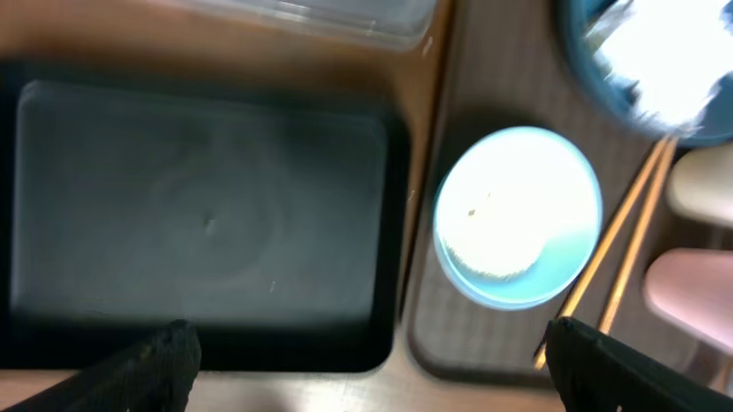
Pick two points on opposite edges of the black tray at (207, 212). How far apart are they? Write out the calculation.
True size ≈ 20.1 cm
Opposite edges: (201, 367), (204, 83)
Size in the image = √((204 - 201)² + (367 - 83)²) = 284 px
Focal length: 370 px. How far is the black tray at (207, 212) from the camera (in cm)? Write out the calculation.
Depth = focal length · true size / size in the image = 370 · 20.1 / 284 = 26.2 cm
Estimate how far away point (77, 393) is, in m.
0.06
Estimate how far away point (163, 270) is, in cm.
26.3
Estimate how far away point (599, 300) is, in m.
0.32
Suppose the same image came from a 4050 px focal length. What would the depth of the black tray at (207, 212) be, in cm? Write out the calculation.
Depth = focal length · true size / size in the image = 4050 · 20.1 / 284 = 286.6 cm
